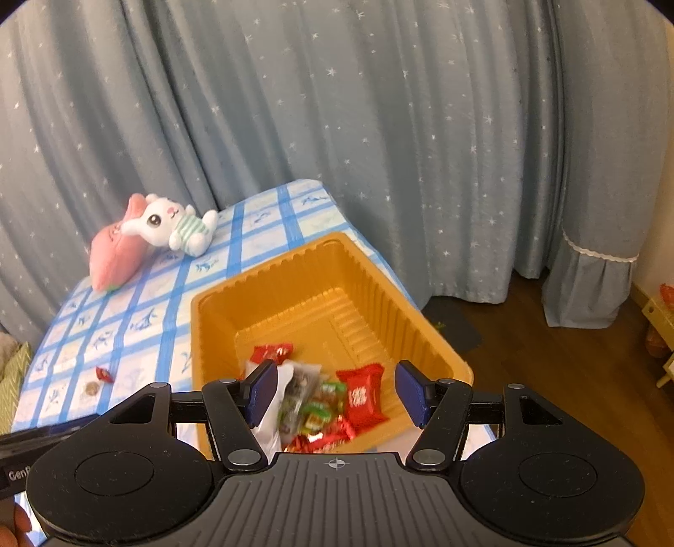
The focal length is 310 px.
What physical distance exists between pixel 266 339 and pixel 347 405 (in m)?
0.156

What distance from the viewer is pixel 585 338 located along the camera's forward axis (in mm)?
986

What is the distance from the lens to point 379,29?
629mm

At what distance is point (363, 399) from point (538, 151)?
3.666 feet

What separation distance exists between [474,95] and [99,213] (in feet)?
3.816

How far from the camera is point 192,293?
498 millimetres

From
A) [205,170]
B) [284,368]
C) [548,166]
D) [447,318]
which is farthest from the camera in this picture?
[447,318]

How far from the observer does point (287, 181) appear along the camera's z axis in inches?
33.01

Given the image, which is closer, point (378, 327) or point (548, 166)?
point (378, 327)

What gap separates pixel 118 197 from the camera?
73.6 cm

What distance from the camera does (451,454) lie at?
0.058 meters

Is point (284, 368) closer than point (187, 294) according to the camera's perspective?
Yes

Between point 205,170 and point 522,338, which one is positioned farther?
point 522,338

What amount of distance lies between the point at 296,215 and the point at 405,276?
1.935 feet

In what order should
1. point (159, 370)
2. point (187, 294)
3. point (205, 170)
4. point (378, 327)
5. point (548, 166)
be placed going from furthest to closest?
point (548, 166) → point (205, 170) → point (187, 294) → point (159, 370) → point (378, 327)

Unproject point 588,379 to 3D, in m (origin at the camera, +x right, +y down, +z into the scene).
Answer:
(0.944, 0.328, 0.864)

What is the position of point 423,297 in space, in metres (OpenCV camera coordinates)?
(0.359, 0.022, 1.262)

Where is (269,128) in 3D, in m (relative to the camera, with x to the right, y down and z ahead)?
(-0.173, -0.431, 0.743)

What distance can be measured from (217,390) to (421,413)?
6.5cm

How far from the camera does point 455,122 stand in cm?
82.7

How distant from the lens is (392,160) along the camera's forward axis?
844mm

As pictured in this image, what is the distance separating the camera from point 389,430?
0.636 ft
